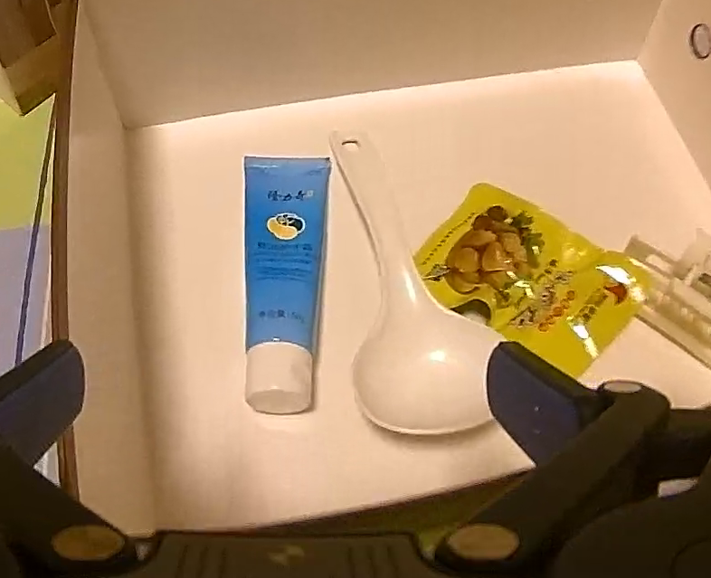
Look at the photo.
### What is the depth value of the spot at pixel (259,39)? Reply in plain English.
32.6 centimetres.

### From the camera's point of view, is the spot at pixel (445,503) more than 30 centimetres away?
No

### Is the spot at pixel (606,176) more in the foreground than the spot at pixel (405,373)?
No

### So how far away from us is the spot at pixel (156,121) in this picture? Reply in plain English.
Around 36.2 centimetres.

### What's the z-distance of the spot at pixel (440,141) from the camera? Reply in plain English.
I'd say 37.2 centimetres.

